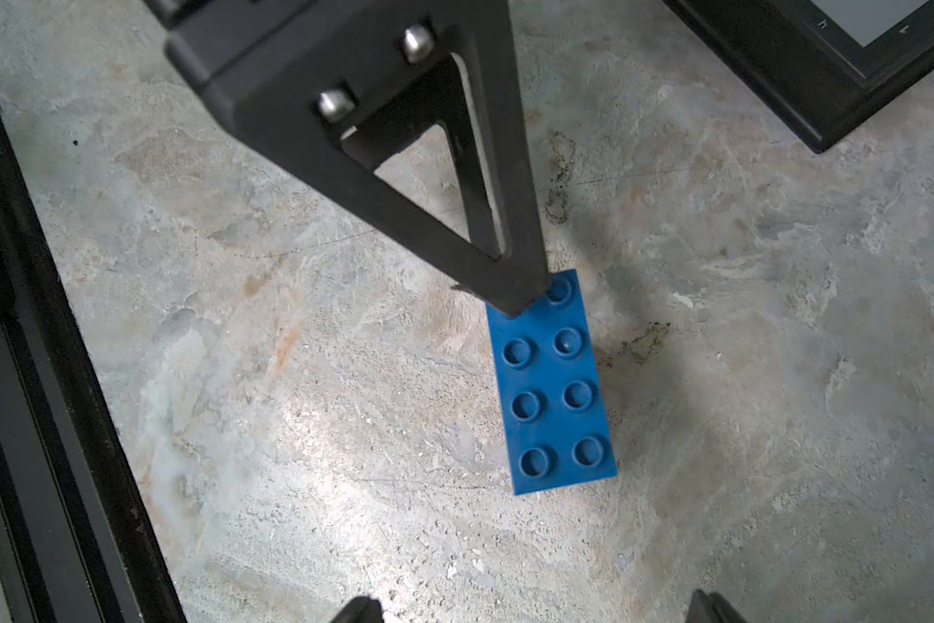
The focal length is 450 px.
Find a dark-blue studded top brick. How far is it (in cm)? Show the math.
Location: (547, 374)
Endpoints: (499, 391), (597, 372)
Apparent size = sqrt((597 - 499)^2 + (391 - 372)^2) = 100 px
Physical size: about 3.2 cm
Distance = focal length * physical size / apparent size = 450 * 3.2 / 100 = 14.4 cm
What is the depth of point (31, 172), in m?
0.28
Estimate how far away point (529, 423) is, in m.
0.14
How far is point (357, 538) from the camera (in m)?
0.21
